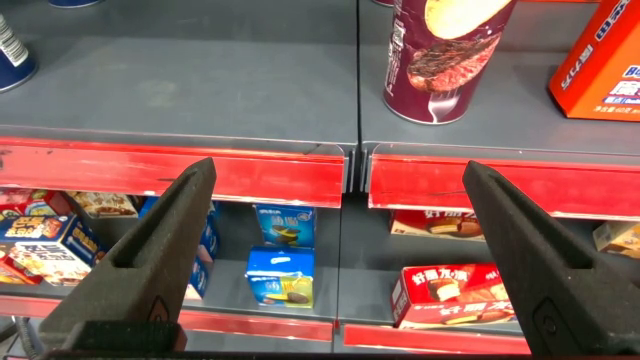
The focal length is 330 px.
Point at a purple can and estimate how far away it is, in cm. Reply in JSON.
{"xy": [447, 30], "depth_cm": 18.6}
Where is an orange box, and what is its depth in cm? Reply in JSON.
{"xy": [594, 86], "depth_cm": 21.5}
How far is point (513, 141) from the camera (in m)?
0.23
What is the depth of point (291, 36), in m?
0.33
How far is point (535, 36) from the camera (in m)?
0.32
